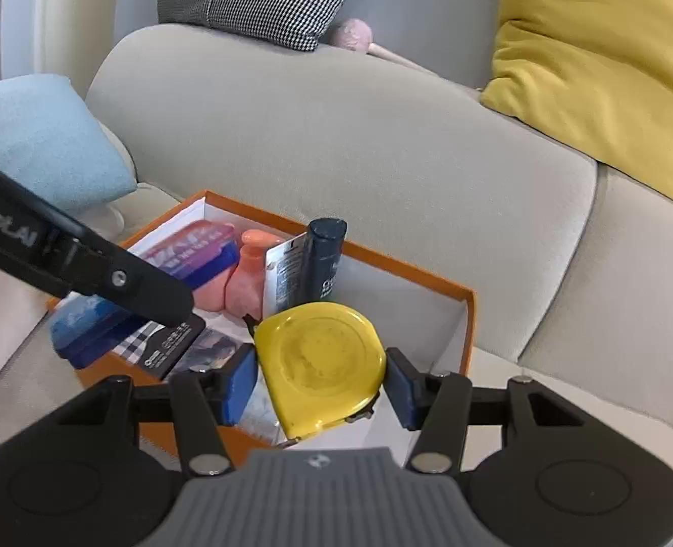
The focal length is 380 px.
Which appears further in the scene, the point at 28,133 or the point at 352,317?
the point at 28,133

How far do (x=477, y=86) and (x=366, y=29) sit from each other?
209 millimetres

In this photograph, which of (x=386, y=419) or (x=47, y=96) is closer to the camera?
(x=386, y=419)

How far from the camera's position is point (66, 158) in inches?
14.05

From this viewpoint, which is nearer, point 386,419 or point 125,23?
point 386,419

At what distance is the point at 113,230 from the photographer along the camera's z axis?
455mm

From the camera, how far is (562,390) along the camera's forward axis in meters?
0.420

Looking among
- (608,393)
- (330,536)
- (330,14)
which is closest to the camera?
(330,536)

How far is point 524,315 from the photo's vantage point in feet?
1.429

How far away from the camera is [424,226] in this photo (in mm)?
451

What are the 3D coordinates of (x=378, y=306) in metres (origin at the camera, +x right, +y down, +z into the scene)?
(0.041, 0.032, 0.358)

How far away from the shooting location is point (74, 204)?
0.363 metres

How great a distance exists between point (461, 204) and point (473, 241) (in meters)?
0.048

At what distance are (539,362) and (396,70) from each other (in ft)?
1.454

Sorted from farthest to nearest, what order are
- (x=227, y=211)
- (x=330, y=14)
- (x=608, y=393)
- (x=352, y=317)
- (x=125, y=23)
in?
(x=125, y=23), (x=330, y=14), (x=608, y=393), (x=227, y=211), (x=352, y=317)

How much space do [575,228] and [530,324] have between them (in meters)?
0.136

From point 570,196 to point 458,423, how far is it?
1.425ft

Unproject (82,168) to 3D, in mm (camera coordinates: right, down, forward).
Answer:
(-309, -126, 366)

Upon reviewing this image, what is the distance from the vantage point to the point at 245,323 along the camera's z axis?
0.372 meters

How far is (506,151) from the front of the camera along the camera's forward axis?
1.342ft

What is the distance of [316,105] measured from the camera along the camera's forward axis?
0.467 metres

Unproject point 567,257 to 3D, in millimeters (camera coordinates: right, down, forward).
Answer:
(288, -18, 404)

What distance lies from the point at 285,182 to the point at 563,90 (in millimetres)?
399
